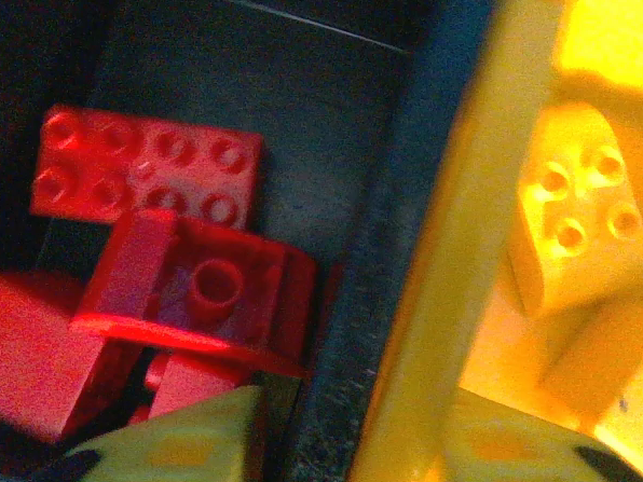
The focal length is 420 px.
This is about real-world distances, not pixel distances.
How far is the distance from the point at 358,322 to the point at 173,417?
38 millimetres

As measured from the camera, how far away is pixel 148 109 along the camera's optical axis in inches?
5.53

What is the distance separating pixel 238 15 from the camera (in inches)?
5.54

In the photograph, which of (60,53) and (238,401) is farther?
(60,53)

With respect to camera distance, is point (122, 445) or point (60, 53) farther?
point (60, 53)

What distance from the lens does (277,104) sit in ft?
0.47

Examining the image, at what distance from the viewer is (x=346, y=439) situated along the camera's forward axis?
0.196 ft

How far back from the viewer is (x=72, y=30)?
13.6cm

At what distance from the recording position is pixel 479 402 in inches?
3.00

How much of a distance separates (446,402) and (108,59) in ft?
0.48

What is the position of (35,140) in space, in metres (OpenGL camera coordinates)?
(-0.091, 0.032, -0.134)

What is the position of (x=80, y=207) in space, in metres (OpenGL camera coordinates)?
(-0.067, 0.009, -0.118)

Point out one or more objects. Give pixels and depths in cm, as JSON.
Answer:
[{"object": "black rectangular plastic bin", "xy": [303, 147], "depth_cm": 14.2}]

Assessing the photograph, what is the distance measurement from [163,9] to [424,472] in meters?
0.15

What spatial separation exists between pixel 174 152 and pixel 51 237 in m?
0.06

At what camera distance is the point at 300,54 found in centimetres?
14.1

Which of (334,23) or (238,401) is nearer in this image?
(238,401)

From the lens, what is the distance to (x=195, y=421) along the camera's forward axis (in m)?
0.07
